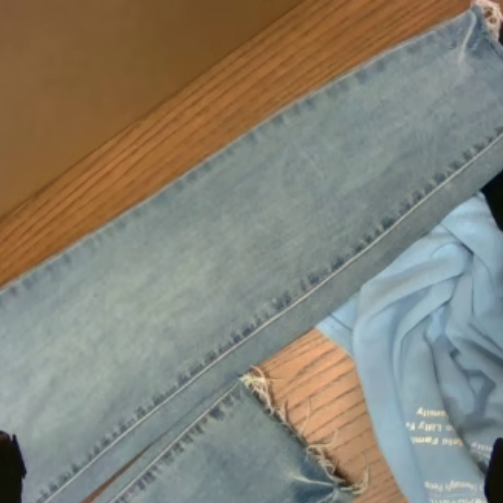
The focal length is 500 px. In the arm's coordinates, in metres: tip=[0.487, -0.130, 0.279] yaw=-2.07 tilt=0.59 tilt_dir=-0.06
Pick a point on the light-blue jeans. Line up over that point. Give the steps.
Light-blue jeans: pixel (92, 362)
Spot straight below the gripper: (360, 363)
Error right in the picture ≈ -0.231 m
Error up in the picture ≈ -0.007 m
Picture right, in the arm's axes = (cos(yaw), sin(yaw)) = (cos(-2.07), sin(-2.07)) = (-0.479, -0.878)
Picture up, in the arm's axes = (-sin(yaw), cos(yaw)) = (0.878, -0.479)
Move = error right · picture right + error up · picture up = -0.231 · (-0.479, -0.878) + (-0.007) · (0.878, -0.479) = (0.105, 0.206) m
Goal = tip + move = (0.487, -0.130) + (0.105, 0.206) = (0.592, 0.076) m
Length of the move = √(0.105² + 0.206²) = 0.231 m
Already lined up (within 0.02 m)? 0.231 ≥ 0.02, so no
